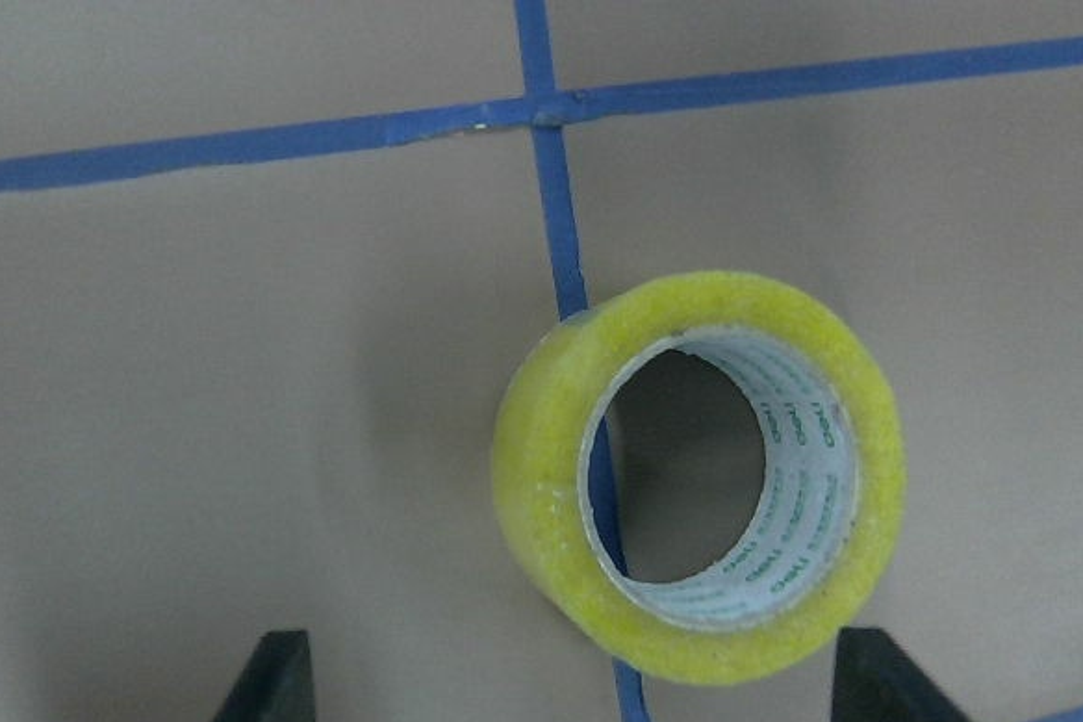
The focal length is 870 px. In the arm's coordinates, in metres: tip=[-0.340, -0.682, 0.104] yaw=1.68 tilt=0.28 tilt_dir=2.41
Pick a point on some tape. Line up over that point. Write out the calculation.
Tape: pixel (540, 503)
Going straight down, the gripper lands at: (478, 561)
Offset right in the picture: about 0.007 m
Offset up in the picture: about 0.022 m
Picture right, in the arm's axes = (cos(yaw), sin(yaw)) = (cos(1.68), sin(1.68)) = (-0.109, 0.994)
Picture up, in the arm's axes = (-sin(yaw), cos(yaw)) = (-0.994, -0.109)
Move = offset right * picture right + offset up * picture up = 0.007 * (-0.109, 0.994) + 0.022 * (-0.994, -0.109) = (-0.023, 0.005) m
New position = tip + move = (-0.340, -0.682) + (-0.023, 0.005) = (-0.363, -0.677) m
Length of the move = sqrt((-0.023)^2 + 0.005^2) = 0.024 m
Lined up to begin with (within 0.02 m)? 0.024 >= 0.02, so no
